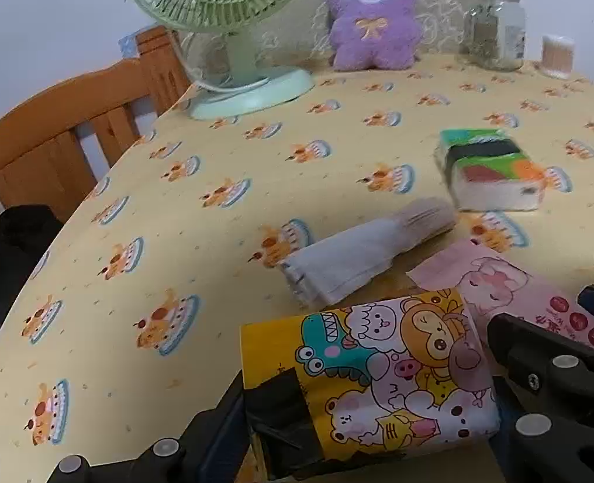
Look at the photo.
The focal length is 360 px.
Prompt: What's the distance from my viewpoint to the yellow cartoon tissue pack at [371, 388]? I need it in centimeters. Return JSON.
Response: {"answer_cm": 9.5}

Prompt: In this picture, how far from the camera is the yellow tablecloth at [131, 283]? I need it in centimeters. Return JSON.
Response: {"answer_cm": 20.7}

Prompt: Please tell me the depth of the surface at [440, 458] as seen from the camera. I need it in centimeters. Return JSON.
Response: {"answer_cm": 9.8}

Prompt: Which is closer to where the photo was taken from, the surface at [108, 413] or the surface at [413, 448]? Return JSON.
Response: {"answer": "surface at [413, 448]"}

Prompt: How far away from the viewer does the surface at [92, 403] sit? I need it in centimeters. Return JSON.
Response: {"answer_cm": 14.5}

